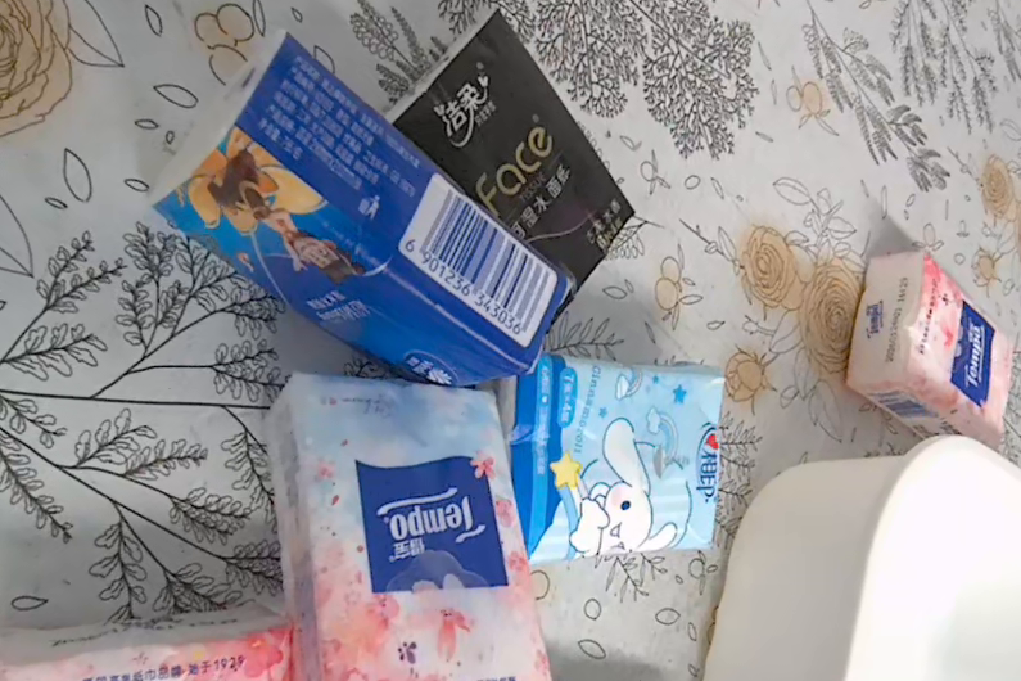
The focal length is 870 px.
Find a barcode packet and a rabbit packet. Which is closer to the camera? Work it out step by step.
Barcode packet: pixel (326, 208), depth: about 16.1 cm
Rabbit packet: pixel (617, 449), depth: about 23.2 cm
Comparison: 16.1 < 23.2
Answer: barcode packet
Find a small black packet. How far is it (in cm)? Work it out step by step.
Position in the image: (488, 122)
Edge pixels: (442, 63), (618, 234)
Span in pixels = sqrt((618 - 442)^2 + (234 - 63)^2) = 245 px
Actual span: about 6.3 cm
Depth = focal length * actual span / span in pixels = 870 * 6.3 / 245 = 22.4 cm
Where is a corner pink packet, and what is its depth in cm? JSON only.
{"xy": [934, 364], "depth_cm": 32.2}
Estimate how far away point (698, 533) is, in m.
0.253
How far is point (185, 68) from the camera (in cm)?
19.3
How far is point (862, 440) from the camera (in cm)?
34.7
